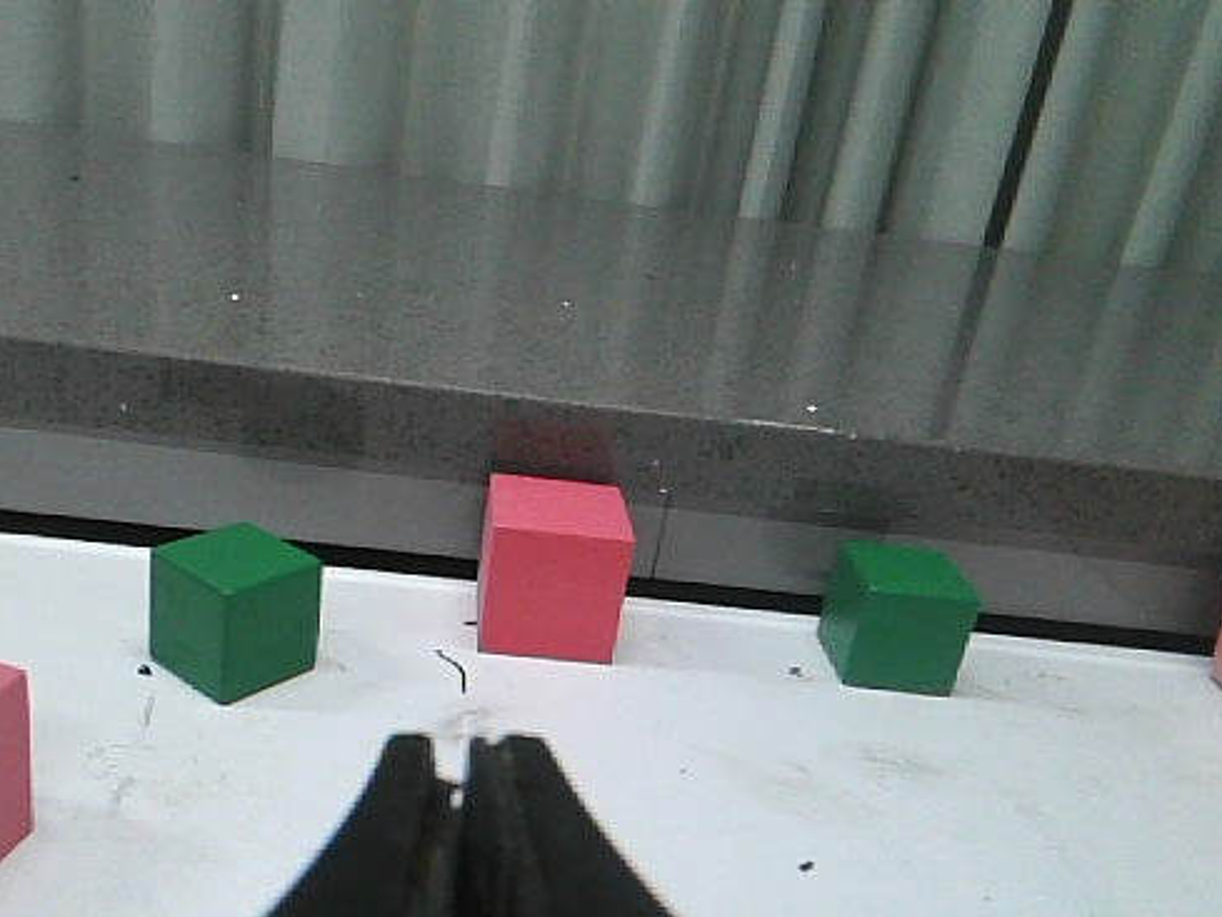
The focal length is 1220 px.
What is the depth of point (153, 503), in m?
0.58
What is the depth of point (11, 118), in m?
1.10
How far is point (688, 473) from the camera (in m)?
0.56
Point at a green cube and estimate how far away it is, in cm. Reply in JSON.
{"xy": [233, 608], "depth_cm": 44.9}
